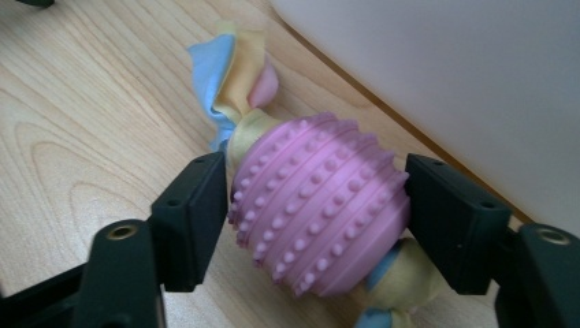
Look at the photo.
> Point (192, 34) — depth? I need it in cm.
16.0
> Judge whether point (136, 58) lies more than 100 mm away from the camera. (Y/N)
Y
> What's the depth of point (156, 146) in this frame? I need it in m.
0.136
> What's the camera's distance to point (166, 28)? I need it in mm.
162
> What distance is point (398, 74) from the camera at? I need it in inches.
4.7
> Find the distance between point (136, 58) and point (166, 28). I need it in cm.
2.4
